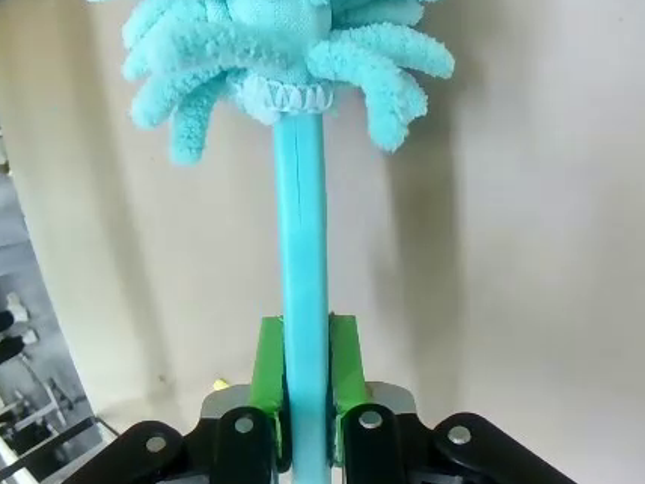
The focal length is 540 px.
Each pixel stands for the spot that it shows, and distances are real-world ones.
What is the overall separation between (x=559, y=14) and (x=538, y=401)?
0.120 m

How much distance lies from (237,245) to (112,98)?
0.100m

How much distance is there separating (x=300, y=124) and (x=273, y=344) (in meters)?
0.058

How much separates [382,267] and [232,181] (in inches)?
2.87

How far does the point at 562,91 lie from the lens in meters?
0.125

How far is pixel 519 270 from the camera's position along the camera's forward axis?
15.3 centimetres

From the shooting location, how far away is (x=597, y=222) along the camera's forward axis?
0.133 metres

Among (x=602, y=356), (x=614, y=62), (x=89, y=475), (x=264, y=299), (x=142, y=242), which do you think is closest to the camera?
(x=89, y=475)

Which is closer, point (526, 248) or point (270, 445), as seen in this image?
point (270, 445)

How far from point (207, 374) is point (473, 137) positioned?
0.213 meters

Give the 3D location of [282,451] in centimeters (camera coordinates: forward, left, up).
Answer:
(12.1, 0.9, -4.9)

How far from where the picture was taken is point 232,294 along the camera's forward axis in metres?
0.248

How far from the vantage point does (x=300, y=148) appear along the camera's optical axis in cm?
10.9

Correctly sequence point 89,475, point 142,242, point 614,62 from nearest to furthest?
point 89,475, point 614,62, point 142,242

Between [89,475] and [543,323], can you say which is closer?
[89,475]

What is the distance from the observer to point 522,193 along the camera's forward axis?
14.3cm

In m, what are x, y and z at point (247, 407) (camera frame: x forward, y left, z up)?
(0.109, 0.015, -0.035)

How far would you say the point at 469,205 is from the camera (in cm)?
15.4

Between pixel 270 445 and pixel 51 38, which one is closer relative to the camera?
pixel 270 445

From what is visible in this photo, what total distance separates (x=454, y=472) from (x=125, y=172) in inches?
8.90

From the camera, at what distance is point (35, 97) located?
30.0cm

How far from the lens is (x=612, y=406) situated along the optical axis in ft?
0.495

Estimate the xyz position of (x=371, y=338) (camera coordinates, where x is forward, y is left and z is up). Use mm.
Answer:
(201, -18, -36)
